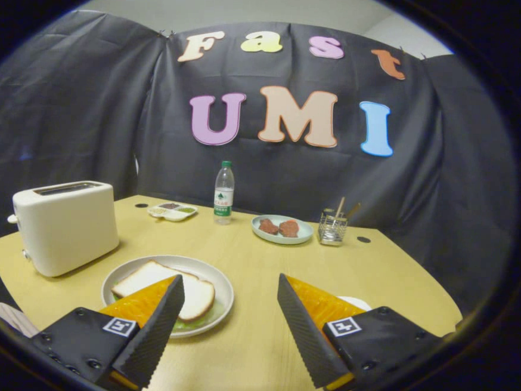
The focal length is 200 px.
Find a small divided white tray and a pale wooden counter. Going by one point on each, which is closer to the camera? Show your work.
Small divided white tray: at (172, 211), depth ≈ 70.8 cm
Pale wooden counter: at (257, 345), depth ≈ 19.9 cm
Compare the depths: 19.9 < 70.8
Closer to the camera: pale wooden counter
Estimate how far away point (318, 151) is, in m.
0.845
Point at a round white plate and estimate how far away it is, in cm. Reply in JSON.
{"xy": [224, 286], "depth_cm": 29.8}
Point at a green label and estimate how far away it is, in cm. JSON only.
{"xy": [223, 193], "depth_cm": 64.7}
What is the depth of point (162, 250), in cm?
44.9
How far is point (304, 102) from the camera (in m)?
0.807
